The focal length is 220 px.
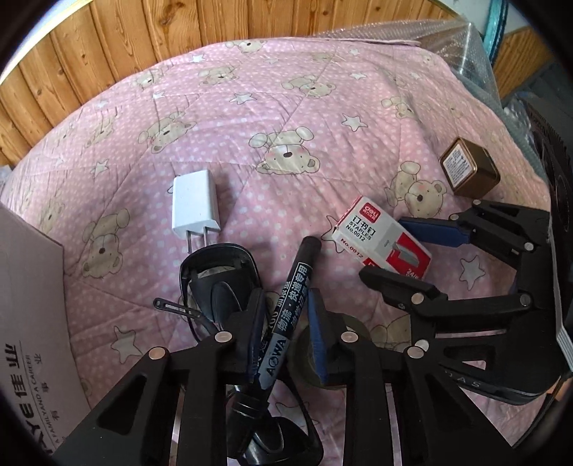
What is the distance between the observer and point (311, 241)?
0.141m

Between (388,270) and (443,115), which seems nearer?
(388,270)

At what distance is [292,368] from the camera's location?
0.381ft

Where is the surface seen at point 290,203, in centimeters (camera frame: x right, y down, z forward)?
(0.5, -2.4, 15.8)

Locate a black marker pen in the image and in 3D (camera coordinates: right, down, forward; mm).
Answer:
(286, 305), at (2, 37, 118)

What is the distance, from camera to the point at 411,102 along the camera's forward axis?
0.238 meters

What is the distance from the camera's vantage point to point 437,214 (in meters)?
0.157

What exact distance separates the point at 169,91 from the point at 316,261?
288 millimetres

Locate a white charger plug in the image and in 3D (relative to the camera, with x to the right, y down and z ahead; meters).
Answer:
(195,208), at (-0.057, -0.019, 0.134)

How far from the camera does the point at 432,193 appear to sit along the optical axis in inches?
6.38

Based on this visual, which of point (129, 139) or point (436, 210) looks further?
point (129, 139)

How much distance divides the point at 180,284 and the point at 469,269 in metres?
0.217

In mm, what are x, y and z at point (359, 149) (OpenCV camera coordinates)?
(70, -82, 186)

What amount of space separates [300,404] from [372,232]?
0.386 feet

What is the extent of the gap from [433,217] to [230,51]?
38.5 cm

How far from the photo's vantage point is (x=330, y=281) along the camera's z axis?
0.139 metres

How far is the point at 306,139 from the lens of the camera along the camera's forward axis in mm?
187

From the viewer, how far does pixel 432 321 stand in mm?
84

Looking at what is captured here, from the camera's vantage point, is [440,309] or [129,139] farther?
[129,139]
